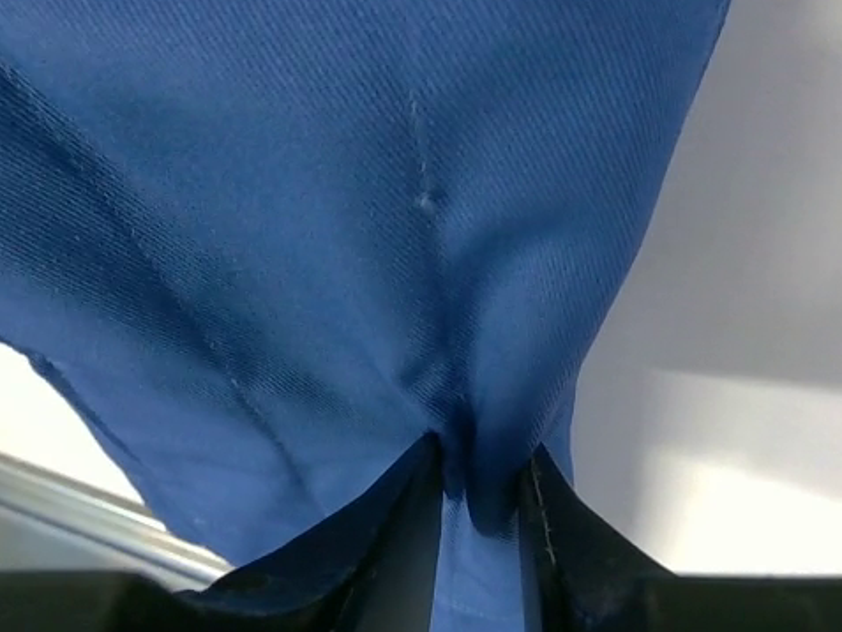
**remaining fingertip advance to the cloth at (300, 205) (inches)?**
That'd be 0.7 inches.

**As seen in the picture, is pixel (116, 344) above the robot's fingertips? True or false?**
True.

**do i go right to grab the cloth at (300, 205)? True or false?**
false

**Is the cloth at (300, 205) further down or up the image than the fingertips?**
In the image, the cloth at (300, 205) appears further up.

